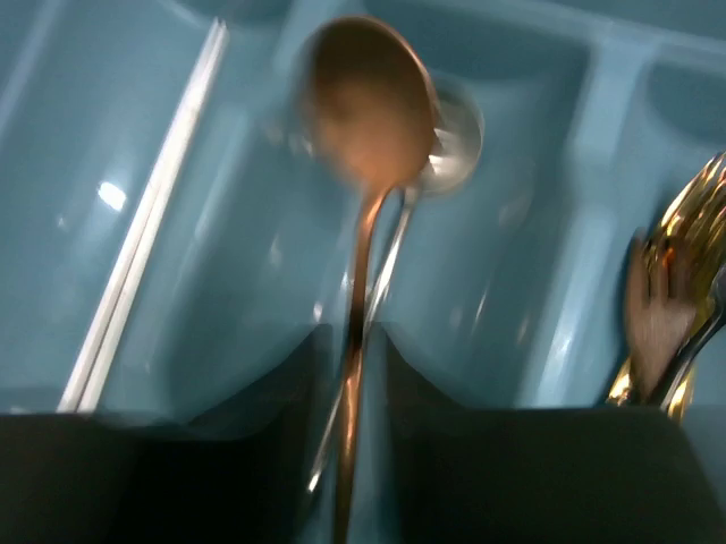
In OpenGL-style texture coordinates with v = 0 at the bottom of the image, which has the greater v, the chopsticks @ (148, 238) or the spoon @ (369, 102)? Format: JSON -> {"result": "the spoon"}
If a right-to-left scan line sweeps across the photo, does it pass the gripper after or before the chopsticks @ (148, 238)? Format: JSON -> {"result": "before"}
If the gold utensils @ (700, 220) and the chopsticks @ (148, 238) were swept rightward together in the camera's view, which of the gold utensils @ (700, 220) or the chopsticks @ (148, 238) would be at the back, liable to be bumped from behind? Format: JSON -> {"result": "the chopsticks"}
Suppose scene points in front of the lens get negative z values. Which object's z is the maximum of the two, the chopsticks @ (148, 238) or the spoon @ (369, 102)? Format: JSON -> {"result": "the spoon"}
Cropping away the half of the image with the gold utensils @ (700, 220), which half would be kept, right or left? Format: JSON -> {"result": "left"}
